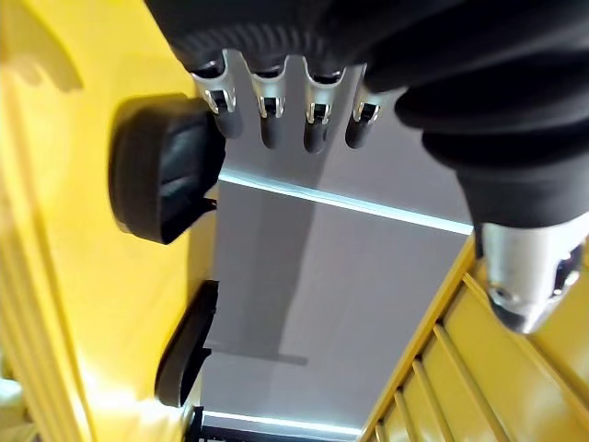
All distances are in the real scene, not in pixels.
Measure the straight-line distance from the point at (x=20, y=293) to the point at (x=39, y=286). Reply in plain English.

A string stretched from the point at (x=20, y=293) to the point at (x=39, y=286) would measure 1.7cm.

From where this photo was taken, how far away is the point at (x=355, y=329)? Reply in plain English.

The picture puts the point at (x=355, y=329) at a depth of 126.6cm.

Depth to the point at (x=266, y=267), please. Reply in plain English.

Along the camera's viewing axis, the point at (x=266, y=267) is 109.4cm out.

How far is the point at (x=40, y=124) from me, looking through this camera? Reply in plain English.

The camera is separated from the point at (x=40, y=124) by 16.4cm.

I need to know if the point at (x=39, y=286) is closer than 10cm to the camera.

No.

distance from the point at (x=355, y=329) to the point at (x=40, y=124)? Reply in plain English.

As the crow flies, the point at (x=355, y=329) to the point at (x=40, y=124) is 125.8cm.

